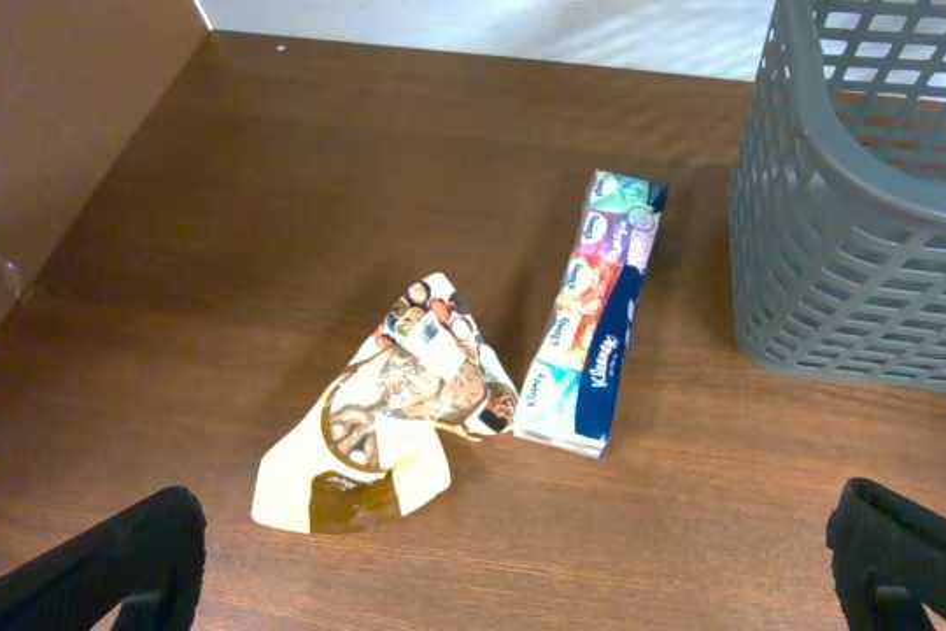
**With the colourful tissue pack as the goal, is the required motion of the snack packet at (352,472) to the left or to the right in the image? Format: JSON**
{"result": "right"}

**Given a 250 mm finger opening, is the snack packet too wide? Format: JSON**
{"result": false}

**Is the colourful tissue pack more than 100 mm wide? Format: JSON**
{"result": false}

